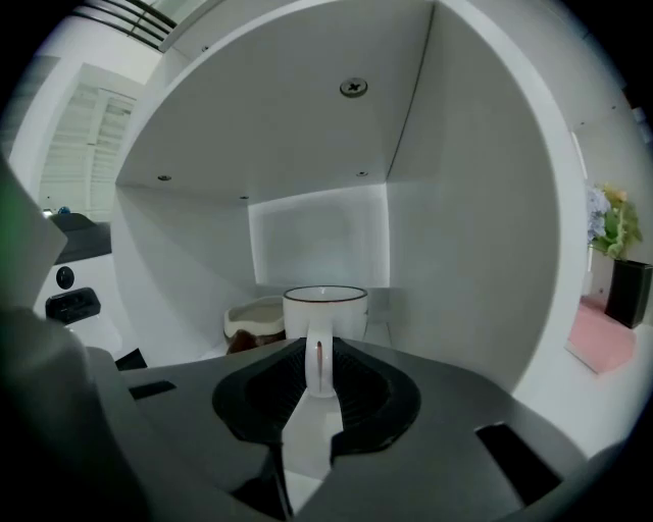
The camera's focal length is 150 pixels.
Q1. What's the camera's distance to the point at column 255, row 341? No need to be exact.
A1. 14 cm

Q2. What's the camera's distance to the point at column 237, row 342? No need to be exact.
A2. 13 cm

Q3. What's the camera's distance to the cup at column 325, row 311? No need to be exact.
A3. 11 cm

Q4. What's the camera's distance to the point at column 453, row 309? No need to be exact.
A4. 5 cm

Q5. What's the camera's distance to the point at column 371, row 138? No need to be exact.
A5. 11 cm

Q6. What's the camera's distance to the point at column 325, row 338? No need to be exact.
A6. 10 cm

